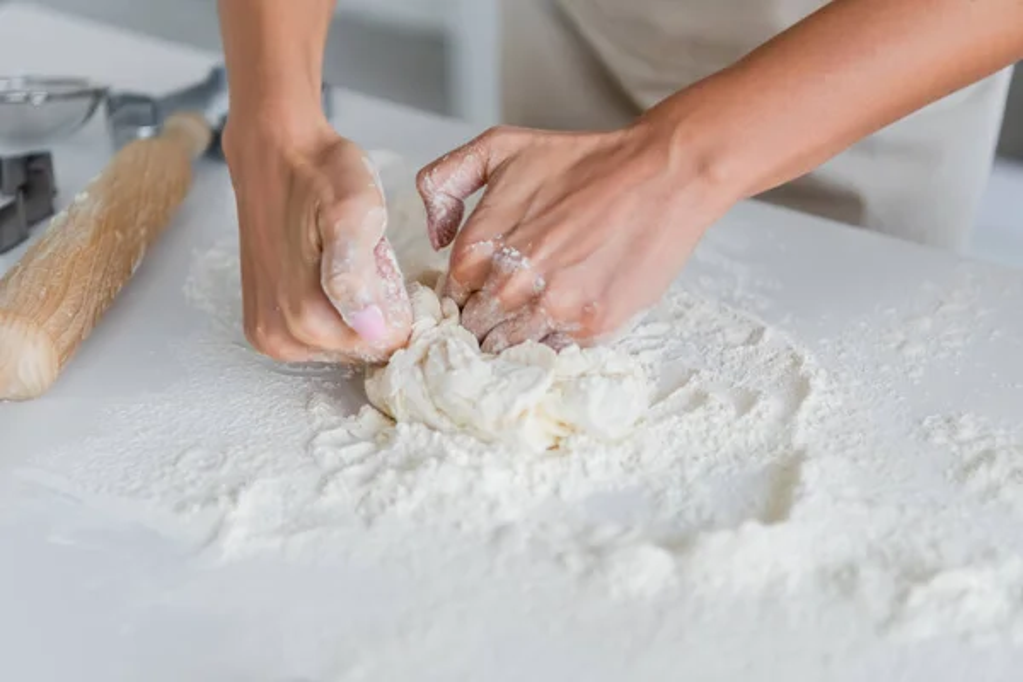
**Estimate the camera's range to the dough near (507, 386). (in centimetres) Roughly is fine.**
79cm

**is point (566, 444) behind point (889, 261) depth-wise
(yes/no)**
No

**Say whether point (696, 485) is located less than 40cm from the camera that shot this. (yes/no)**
No

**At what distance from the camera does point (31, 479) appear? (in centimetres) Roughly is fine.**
79cm

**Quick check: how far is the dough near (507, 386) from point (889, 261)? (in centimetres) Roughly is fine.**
27cm

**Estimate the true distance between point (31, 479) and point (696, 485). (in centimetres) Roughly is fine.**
29cm

